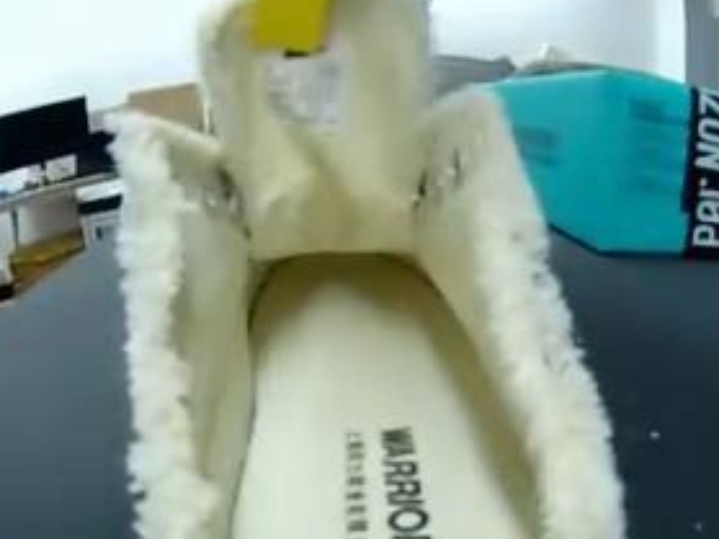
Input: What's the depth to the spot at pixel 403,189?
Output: About 15.8cm.
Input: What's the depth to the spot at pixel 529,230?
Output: About 9.6cm.
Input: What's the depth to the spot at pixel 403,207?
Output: About 16.3cm.
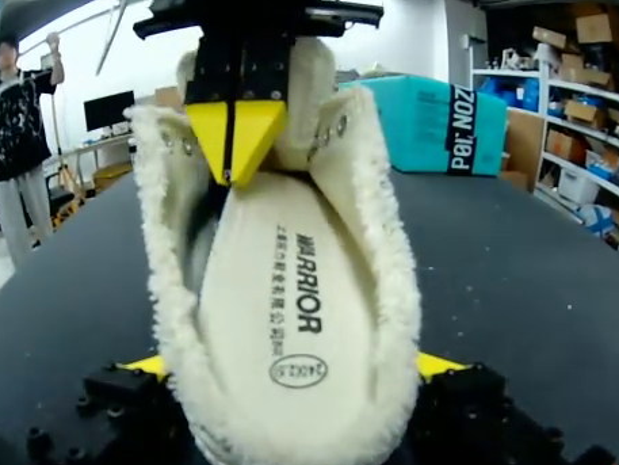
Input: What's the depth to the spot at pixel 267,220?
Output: About 11.3cm.
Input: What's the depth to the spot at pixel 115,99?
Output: About 235.5cm.
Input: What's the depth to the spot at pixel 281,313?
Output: About 8.3cm.
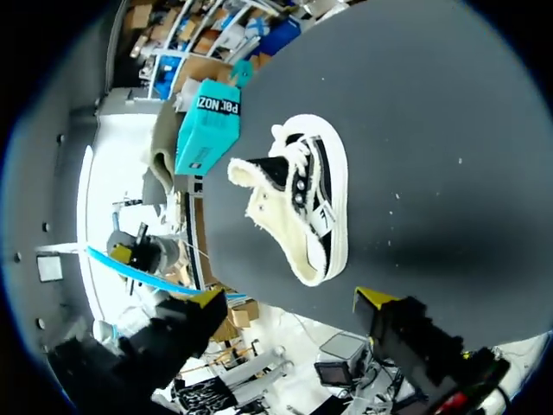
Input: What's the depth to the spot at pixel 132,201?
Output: About 134.7cm.
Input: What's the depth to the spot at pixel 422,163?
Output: About 16.4cm.
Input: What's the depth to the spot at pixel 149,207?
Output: About 252.0cm.
